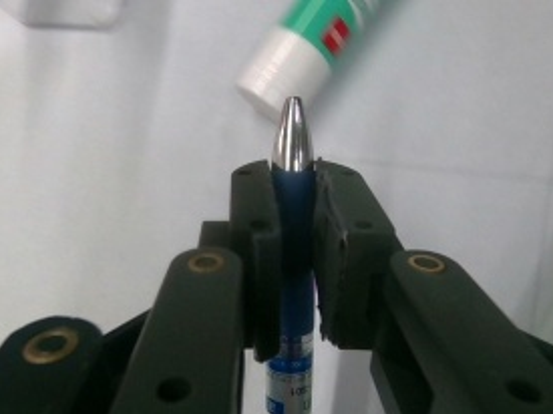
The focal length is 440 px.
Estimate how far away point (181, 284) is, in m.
0.07
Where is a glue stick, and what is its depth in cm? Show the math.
Position in the image: (288, 69)
Edge pixels: (277, 26), (333, 66)
Apparent span = √((333 - 277)² + (66 - 26)²) = 69 px
Real span ≈ 2.4 cm
Distance from the camera = focal length · real span / apparent span = 440 · 2.4 / 69 = 15.3 cm
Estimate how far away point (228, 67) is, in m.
0.18
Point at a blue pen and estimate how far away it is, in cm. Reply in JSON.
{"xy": [292, 163], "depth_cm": 10.4}
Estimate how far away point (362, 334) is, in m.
0.09
